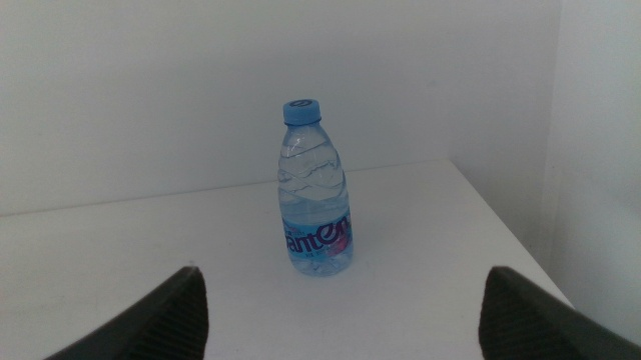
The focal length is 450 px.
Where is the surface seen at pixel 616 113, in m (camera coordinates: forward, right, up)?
(0.493, 0.321, 0.071)

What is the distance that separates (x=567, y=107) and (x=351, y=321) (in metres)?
0.420

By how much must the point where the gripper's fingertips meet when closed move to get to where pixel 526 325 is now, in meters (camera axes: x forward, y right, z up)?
(-0.024, 0.036, 0.001)

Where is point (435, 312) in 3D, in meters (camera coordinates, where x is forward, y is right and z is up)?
(0.380, 0.096, -0.112)

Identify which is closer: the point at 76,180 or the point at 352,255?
the point at 352,255

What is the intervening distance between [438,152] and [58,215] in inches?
21.36

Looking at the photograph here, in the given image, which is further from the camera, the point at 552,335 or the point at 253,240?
the point at 253,240

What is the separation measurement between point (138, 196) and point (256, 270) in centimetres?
29.0

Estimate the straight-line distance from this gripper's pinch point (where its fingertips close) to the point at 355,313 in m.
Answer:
0.283

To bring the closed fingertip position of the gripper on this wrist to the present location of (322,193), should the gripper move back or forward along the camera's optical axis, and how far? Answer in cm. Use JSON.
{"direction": "forward", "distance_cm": 27.9}

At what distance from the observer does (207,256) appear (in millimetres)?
490

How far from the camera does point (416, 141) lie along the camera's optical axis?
648 millimetres

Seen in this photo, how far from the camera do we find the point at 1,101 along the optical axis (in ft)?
1.935

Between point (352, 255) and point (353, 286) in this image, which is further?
point (352, 255)

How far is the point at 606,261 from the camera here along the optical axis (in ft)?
1.799

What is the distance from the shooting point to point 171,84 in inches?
23.41

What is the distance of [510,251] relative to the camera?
447 mm

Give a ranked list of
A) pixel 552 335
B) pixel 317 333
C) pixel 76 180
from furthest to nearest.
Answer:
pixel 76 180, pixel 317 333, pixel 552 335

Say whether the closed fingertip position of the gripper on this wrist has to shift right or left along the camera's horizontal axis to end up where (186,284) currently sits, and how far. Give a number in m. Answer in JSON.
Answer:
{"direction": "left", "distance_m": 0.037}

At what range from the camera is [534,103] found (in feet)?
2.069

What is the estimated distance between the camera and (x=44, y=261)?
51.5cm

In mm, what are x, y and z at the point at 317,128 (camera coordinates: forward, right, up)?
(391, -2, 44)

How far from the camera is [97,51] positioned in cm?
57.2

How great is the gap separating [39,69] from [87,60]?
0.206 ft

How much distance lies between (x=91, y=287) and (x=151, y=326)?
42.7 cm

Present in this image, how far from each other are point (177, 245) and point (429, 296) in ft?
0.939

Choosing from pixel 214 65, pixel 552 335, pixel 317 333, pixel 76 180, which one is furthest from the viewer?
pixel 76 180
